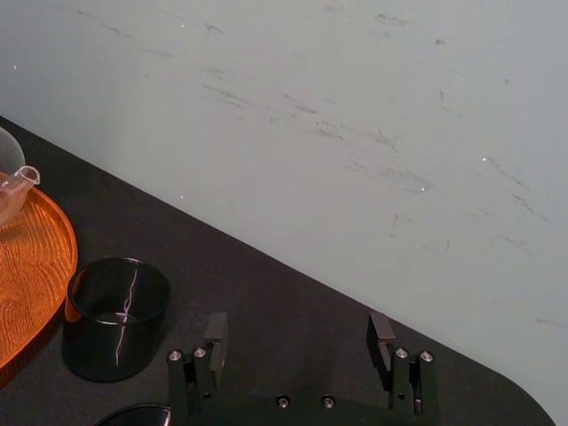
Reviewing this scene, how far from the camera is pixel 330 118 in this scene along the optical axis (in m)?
0.38

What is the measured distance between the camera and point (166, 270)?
358mm

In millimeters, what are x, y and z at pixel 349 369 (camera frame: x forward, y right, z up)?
(329, 60, -143)

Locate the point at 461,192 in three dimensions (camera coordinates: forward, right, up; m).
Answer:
(0.366, 0.184, 0.028)

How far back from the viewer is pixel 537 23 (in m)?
0.30

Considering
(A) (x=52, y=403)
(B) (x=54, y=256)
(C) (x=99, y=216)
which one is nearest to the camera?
(A) (x=52, y=403)

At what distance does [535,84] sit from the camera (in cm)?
31.6

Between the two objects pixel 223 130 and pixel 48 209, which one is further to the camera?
pixel 223 130

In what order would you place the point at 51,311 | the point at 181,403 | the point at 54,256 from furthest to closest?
the point at 54,256 → the point at 51,311 → the point at 181,403

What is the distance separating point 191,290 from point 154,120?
23.1cm

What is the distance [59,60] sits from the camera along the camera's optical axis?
1.494 ft

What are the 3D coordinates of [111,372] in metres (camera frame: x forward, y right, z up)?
(0.236, -0.119, -0.105)

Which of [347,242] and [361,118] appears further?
[347,242]

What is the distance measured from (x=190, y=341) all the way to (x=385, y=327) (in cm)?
18.8

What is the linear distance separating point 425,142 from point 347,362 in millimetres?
235

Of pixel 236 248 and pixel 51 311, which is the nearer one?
pixel 51 311

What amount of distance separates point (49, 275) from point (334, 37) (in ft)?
1.13

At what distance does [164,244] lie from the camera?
392 mm

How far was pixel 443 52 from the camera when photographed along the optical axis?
32.8cm

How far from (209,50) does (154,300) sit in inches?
11.11

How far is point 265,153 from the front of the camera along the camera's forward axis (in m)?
0.41

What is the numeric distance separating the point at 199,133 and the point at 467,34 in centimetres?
30.3

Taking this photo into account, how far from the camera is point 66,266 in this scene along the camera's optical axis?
0.31m
